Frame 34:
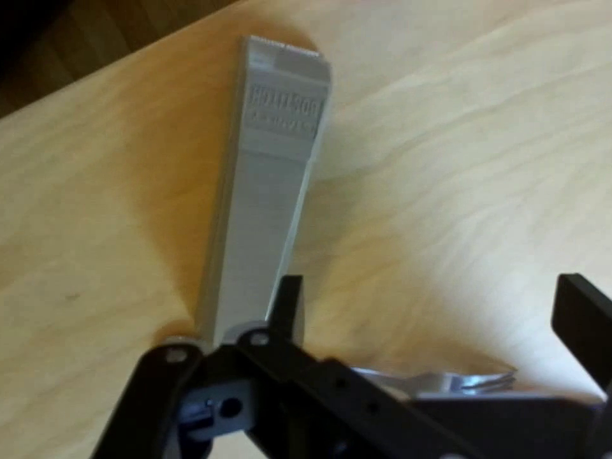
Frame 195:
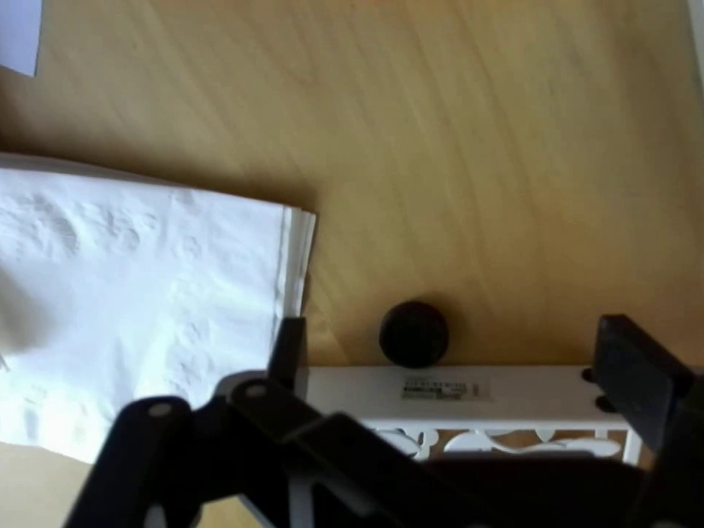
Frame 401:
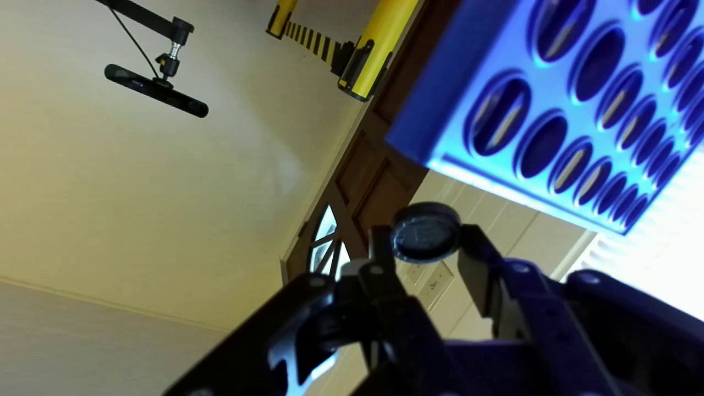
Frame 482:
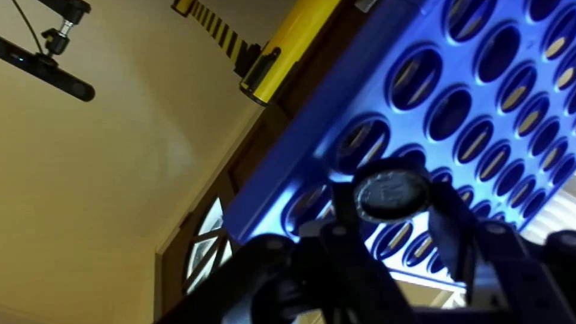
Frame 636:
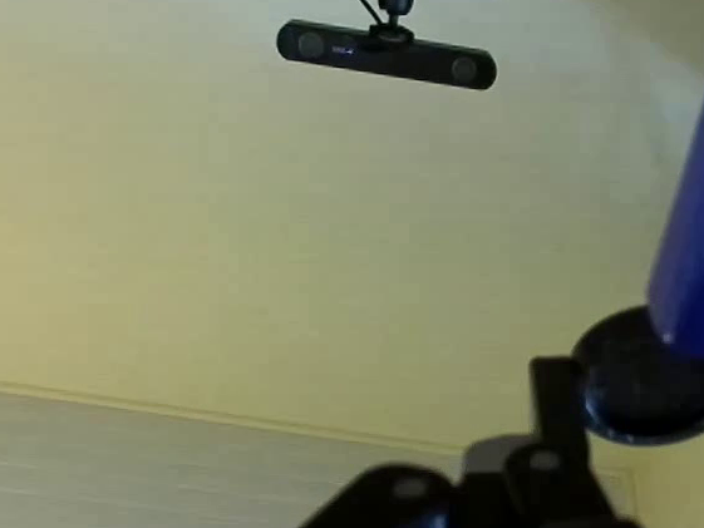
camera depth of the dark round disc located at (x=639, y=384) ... 15 cm
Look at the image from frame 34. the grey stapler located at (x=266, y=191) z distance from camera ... 18 cm
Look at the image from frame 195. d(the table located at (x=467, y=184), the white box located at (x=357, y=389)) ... 10 cm
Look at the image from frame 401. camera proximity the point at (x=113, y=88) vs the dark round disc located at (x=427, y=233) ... the dark round disc located at (x=427, y=233)
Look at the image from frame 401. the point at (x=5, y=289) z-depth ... 185 cm
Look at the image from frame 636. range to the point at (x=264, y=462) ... 231 cm
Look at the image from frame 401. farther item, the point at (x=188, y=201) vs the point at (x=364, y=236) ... the point at (x=188, y=201)
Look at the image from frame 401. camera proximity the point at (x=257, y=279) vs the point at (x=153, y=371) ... the point at (x=153, y=371)
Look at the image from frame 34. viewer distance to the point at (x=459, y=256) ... 26 cm
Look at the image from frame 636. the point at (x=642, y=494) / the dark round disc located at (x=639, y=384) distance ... 217 cm
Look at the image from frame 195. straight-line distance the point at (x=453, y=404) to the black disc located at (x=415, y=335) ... 3 cm
